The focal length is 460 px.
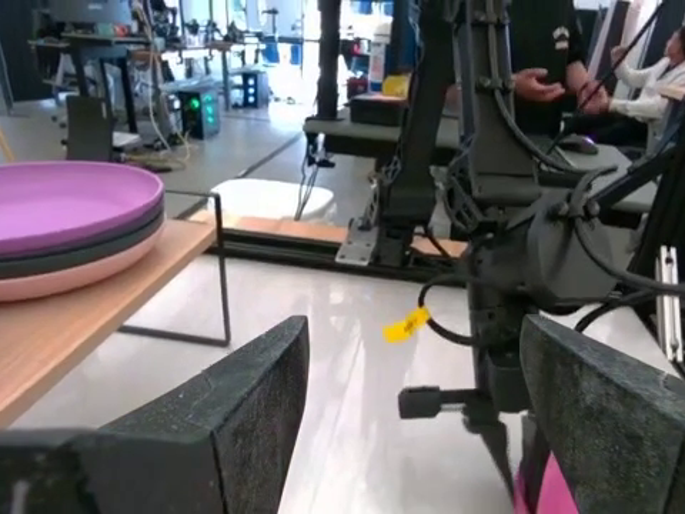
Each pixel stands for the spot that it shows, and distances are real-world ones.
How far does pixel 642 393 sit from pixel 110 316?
0.33 metres

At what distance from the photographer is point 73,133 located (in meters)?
3.80

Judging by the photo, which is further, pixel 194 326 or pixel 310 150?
pixel 310 150

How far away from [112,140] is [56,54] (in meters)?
0.91

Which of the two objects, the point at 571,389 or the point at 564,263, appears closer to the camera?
the point at 571,389

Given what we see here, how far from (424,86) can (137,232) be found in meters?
0.36

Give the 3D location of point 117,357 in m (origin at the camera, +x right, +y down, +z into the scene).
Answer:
(-0.239, 0.108, 0.509)

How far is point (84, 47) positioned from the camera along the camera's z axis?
3.77 meters

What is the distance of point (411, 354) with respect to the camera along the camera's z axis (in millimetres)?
527

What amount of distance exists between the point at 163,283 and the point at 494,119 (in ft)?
0.96

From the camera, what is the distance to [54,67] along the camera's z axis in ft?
13.45

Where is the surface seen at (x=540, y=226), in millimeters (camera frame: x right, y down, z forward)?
(121, -19, 275)

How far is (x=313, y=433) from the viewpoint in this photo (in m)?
0.42

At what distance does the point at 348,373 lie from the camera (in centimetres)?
49.6

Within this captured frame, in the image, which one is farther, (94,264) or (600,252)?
(94,264)

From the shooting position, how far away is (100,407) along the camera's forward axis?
0.45 m

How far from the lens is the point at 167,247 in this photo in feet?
1.38
